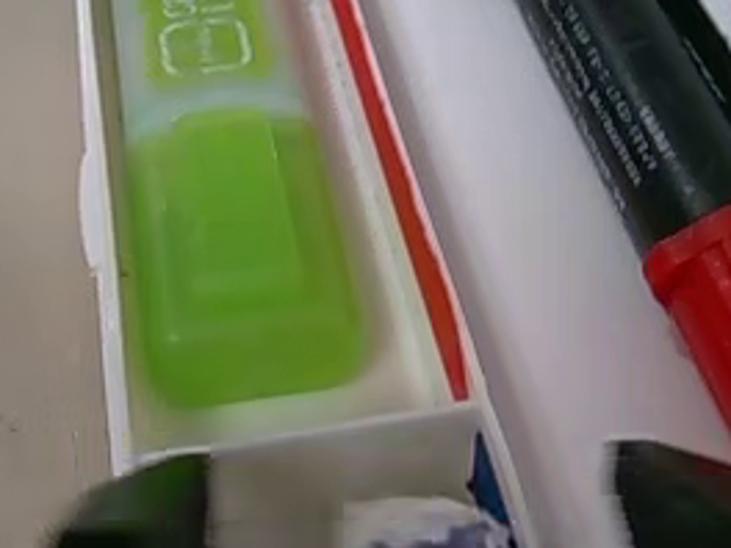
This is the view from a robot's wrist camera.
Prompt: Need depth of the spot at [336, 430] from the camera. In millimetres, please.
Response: Approximately 120 millimeters.

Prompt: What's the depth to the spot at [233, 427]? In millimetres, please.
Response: 133 millimeters.

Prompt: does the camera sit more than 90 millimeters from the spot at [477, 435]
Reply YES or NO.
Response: YES

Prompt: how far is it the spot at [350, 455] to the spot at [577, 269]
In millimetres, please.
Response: Close to 48 millimeters.

